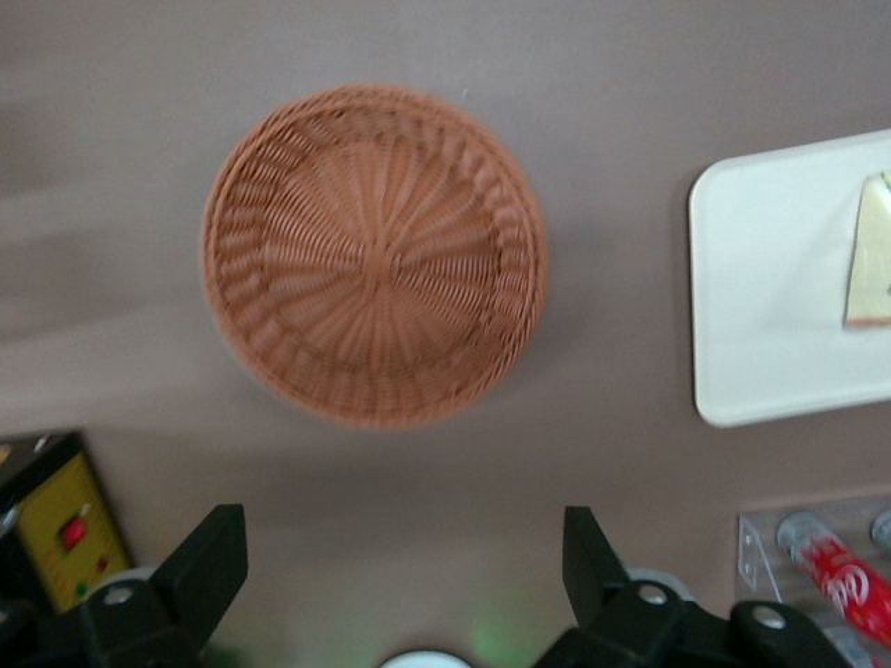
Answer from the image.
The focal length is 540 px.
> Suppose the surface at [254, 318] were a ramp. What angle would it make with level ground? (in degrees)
57
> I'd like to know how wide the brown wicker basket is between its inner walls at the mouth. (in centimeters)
27.3
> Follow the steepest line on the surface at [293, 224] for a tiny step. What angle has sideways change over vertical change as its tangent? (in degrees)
88
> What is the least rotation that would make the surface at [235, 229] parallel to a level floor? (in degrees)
59
